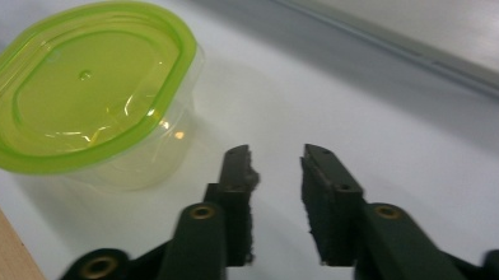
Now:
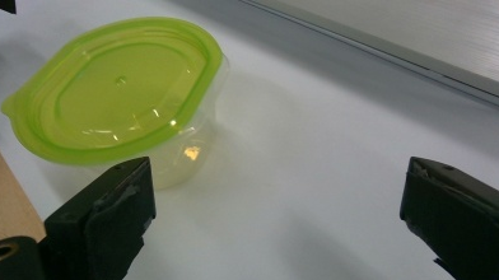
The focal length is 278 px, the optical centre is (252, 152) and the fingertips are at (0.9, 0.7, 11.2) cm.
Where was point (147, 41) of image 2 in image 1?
[113, 28]
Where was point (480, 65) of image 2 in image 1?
[473, 51]
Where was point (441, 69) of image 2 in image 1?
[433, 55]
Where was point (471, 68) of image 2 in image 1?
[464, 53]
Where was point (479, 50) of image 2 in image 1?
[472, 34]
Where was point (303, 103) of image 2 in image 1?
[287, 93]
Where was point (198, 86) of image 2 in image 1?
[170, 79]
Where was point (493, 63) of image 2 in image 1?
[486, 48]
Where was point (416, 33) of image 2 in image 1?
[409, 16]
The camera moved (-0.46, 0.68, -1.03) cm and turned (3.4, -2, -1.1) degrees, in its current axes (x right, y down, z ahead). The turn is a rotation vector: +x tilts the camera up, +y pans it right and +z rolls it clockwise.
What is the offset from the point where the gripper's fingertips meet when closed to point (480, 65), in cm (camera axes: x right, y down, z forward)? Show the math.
In image 1: (473, 51)
Lens distortion: small
Without the rotation = (473, 51) rotated by (-3.4, 2, 1.1) degrees = (487, 71)
Parallax in x = 487 - 480 = 7 px, too small to triangulate
Depth by eye ≈ 18.0 cm
Right of the camera ≈ 14.9 cm
Down from the camera ≈ -5.7 cm
From the fingertips = (right, down, depth) - fingertips = (14.9, -5.7, 18.0) - (0.9, 0.7, 11.2) = (14.0, -6.4, 6.8) cm
If I closed now, would that point be between the fingertips? no
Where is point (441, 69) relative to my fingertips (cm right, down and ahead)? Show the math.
In image 1: (433, 55)
Lens distortion: small
Without the rotation = (433, 55) rotated by (-3.4, 2, 1.1) degrees = (445, 75)
Parallax in y = 75 - 69 = 6 px, too small to triangulate
Depth by eye ≈ 18.9 cm
Right of the camera ≈ 13.0 cm
Down from the camera ≈ -5.7 cm
From the fingertips = (right, down, depth) - fingertips = (13.0, -5.7, 18.9) - (0.9, 0.7, 11.2) = (12.1, -6.4, 7.7) cm
If I closed now, would that point be between the fingertips? no
